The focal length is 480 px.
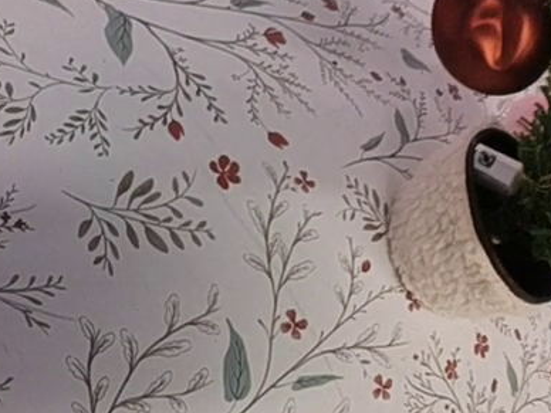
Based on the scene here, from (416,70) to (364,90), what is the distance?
7.4cm

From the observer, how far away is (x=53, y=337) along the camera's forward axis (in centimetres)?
16.5

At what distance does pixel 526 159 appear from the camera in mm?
212

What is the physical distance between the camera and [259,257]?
22.5cm

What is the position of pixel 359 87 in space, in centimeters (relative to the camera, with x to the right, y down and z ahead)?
(5.6, -7.7, 30.9)

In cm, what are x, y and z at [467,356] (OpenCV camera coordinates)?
(12.1, 9.1, 27.6)

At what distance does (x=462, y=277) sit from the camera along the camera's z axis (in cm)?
22.8

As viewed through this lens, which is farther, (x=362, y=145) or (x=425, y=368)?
(x=362, y=145)

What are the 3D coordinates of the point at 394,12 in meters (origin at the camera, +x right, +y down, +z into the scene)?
(0.102, -0.159, 0.373)

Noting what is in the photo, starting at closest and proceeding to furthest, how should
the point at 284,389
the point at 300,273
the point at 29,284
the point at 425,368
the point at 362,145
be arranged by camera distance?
the point at 29,284
the point at 284,389
the point at 300,273
the point at 425,368
the point at 362,145

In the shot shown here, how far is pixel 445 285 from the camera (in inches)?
9.40

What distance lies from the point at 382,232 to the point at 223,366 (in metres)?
0.124

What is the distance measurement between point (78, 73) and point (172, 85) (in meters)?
0.048

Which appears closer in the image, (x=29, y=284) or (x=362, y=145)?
(x=29, y=284)

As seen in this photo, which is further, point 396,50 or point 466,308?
point 396,50

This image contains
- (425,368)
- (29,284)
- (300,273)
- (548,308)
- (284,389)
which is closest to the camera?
(29,284)

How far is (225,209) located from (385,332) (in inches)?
4.25

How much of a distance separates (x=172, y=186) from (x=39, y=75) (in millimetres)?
82

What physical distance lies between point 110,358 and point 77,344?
0.014 m

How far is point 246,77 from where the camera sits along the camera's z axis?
261mm

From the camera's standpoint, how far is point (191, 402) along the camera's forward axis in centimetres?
18.4

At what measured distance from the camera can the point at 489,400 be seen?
0.275 metres

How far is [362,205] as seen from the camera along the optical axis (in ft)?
0.891
